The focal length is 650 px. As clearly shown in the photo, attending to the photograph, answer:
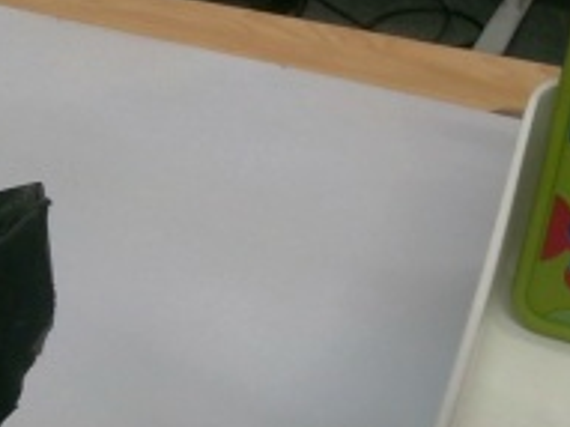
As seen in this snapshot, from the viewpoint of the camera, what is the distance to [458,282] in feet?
0.977

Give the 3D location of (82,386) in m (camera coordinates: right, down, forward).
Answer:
(-0.084, 0.071, 0.268)

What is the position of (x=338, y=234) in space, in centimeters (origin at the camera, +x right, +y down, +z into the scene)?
(2.6, 1.0, 32.2)

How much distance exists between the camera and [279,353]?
0.276 metres

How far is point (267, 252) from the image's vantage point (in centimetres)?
31.5

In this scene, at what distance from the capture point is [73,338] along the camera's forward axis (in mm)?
285

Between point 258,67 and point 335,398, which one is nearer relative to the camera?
point 335,398

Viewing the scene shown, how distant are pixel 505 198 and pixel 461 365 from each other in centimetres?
6.2

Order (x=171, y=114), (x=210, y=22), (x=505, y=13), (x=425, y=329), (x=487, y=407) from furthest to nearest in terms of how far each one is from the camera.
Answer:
(x=505, y=13)
(x=210, y=22)
(x=171, y=114)
(x=425, y=329)
(x=487, y=407)

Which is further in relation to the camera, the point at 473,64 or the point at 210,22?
the point at 210,22

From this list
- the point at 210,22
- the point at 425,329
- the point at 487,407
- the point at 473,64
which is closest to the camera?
the point at 487,407

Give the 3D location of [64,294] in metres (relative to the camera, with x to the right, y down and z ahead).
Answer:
(-0.104, 0.038, 0.303)

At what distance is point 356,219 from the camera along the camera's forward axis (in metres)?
0.329

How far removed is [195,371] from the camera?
271mm

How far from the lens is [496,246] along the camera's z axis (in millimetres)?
187

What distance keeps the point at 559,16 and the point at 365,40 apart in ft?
4.584

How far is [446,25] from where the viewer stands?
1.685 m

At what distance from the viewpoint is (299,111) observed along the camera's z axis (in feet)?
1.297

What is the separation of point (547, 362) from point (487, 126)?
0.159m

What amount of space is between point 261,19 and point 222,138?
18.5 cm

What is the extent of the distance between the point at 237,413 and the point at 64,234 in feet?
0.452

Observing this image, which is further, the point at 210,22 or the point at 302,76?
the point at 210,22

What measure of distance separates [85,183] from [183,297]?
10.4 centimetres
